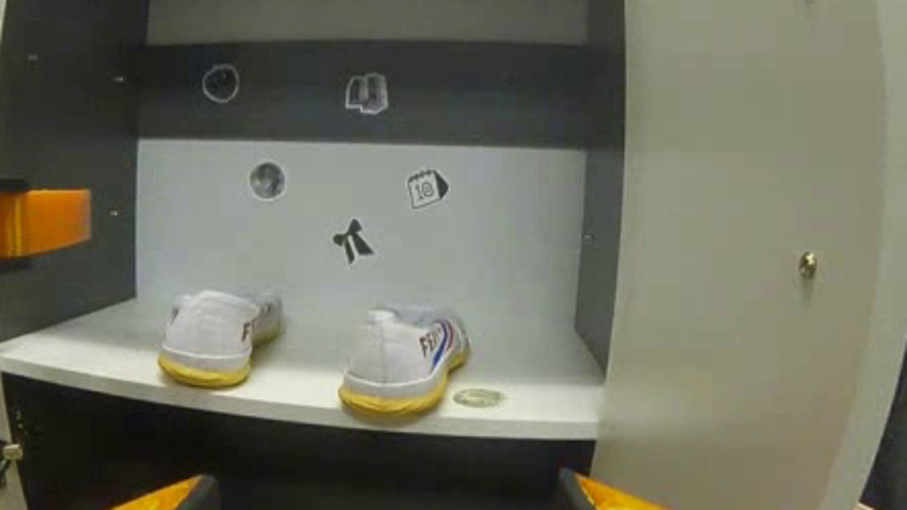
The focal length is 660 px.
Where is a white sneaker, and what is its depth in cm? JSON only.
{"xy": [216, 320], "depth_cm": 44.7}
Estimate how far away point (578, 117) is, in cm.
64.7
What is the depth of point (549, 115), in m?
0.651
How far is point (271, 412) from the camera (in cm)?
42.2
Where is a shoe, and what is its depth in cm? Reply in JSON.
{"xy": [408, 347], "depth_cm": 40.5}
